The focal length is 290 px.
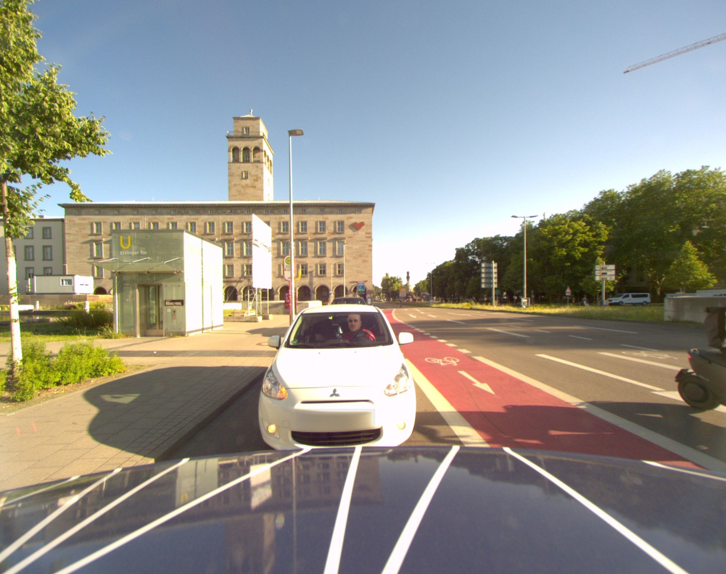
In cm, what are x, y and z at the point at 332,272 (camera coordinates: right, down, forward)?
(-590, -276, 5594)

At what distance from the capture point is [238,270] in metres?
55.5

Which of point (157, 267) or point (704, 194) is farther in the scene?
point (704, 194)

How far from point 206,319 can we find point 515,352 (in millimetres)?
12380

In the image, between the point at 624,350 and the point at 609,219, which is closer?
the point at 624,350

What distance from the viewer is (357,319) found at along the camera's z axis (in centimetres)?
423

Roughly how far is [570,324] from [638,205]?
6310cm

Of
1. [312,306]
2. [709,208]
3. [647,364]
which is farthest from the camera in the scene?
[709,208]

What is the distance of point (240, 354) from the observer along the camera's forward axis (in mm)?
8259

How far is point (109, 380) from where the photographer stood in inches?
215

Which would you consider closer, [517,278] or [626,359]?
[626,359]

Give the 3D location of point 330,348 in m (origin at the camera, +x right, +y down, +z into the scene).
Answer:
(-0.53, 1.01, 4.62)

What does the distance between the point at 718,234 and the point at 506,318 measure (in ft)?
209

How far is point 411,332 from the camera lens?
13.5 metres

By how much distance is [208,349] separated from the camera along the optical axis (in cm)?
901

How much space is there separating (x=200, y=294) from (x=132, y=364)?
230 inches

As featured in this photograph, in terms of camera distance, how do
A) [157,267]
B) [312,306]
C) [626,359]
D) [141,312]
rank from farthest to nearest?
[312,306]
[141,312]
[157,267]
[626,359]

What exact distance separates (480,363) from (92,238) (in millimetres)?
73223

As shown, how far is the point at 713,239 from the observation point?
168 ft

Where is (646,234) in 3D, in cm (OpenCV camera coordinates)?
(5053, -923, 5271)

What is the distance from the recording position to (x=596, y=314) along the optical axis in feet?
54.1

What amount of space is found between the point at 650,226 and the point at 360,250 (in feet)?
170

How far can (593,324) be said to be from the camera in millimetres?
14383
